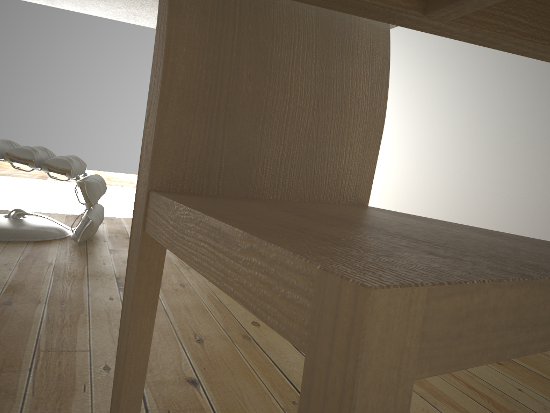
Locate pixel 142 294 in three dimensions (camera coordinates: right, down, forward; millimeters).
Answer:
(-162, 125, 580)

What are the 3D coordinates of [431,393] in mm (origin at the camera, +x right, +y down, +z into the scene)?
(361, 467, 1103)

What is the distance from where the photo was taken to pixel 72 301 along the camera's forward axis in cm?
143

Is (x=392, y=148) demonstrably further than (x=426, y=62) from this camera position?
Yes

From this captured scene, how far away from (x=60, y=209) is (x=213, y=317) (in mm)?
2185

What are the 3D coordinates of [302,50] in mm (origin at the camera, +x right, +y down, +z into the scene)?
(36, -189, 636)

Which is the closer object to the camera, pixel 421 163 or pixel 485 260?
pixel 485 260

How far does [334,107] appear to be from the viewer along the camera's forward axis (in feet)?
2.21

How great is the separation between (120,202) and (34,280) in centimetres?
245

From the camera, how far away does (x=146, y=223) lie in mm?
558

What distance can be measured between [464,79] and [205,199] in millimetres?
5115

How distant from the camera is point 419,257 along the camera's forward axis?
0.31 m

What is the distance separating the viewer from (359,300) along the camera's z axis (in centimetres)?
22

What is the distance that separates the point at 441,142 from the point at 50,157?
4.16m

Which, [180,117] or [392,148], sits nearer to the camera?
[180,117]

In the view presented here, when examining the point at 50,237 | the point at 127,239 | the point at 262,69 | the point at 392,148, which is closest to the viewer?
the point at 262,69

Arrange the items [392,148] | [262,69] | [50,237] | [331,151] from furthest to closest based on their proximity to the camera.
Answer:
[392,148], [50,237], [331,151], [262,69]

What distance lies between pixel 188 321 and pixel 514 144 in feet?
13.0

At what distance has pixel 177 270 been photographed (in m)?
1.95

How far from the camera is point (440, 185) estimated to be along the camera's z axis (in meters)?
5.25

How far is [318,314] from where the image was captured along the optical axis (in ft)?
0.78

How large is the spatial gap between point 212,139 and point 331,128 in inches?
7.2

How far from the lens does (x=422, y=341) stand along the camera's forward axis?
9.3 inches
